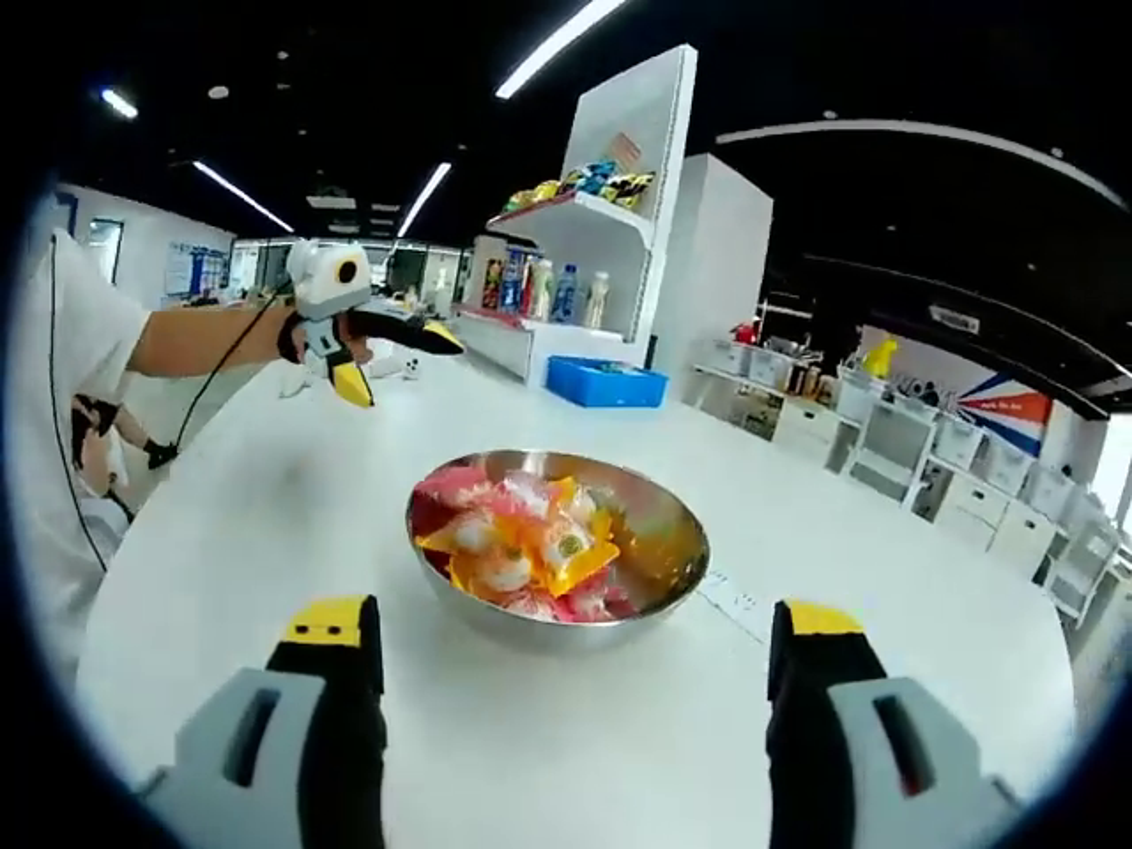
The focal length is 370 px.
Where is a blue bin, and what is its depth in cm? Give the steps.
Position in the image: (575, 379)
Opposite edges: (547, 378), (664, 389)
Span in pixels = sqrt((664 - 547)^2 + (389 - 378)^2) = 118 px
Actual span ≈ 30.7 cm
Depth = focal length * actual span / span in pixels = 370 * 30.7 / 118 = 96.3 cm
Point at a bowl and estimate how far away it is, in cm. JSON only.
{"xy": [658, 535], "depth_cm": 28.5}
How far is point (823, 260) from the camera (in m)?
4.043
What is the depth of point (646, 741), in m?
0.161
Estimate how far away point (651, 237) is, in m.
1.015
